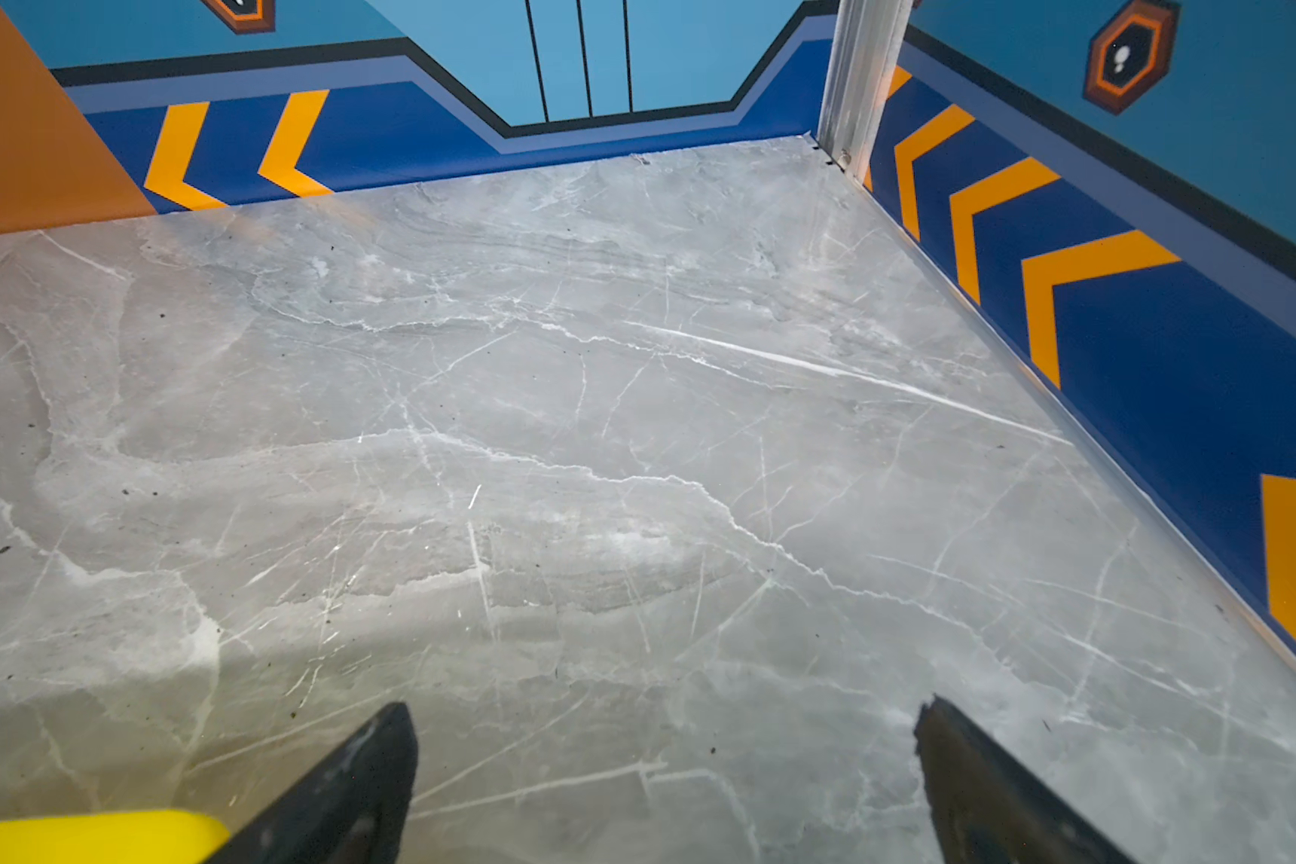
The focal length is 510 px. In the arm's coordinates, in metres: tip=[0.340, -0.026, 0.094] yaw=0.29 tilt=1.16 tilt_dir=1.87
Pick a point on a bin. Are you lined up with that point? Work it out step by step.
Bin: at (77, 853)
Spot straight below the gripper: (668, 792)
Gap right in the image: about -0.107 m
Gap up in the image: about -0.016 m
Image right, in the arm's axes = (cos(yaw), sin(yaw)) = (cos(0.29), sin(0.29)) = (0.958, 0.286)
Image up, in the arm's axes = (-sin(yaw), cos(yaw)) = (-0.286, 0.958)
Move = gap right * image right + gap up * image up = -0.107 * (0.958, 0.286) + (-0.016) * (-0.286, 0.958) = (-0.098, -0.046) m
New position = tip + move = (0.340, -0.026) + (-0.098, -0.046) = (0.242, -0.072) m
Length of the move = sqrt((-0.098)^2 + (-0.046)^2) = 0.108 m
Lined up (within 0.02 m)? 0.108 >= 0.02, so no
